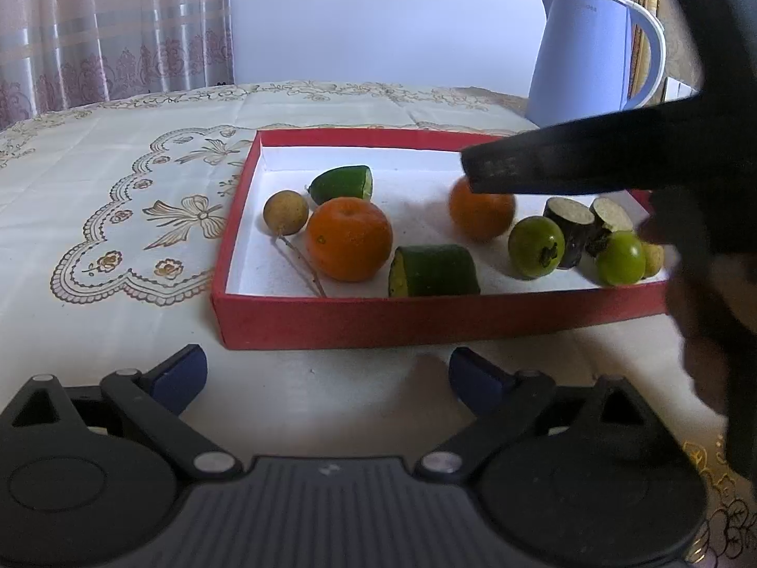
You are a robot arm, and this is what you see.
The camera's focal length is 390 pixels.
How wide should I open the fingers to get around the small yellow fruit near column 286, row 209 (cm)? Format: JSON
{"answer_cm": 2.6}
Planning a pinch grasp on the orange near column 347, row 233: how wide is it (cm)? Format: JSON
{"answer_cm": 4.3}
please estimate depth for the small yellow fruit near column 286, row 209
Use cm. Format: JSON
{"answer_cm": 22.1}
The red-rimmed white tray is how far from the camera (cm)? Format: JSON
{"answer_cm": 14.6}
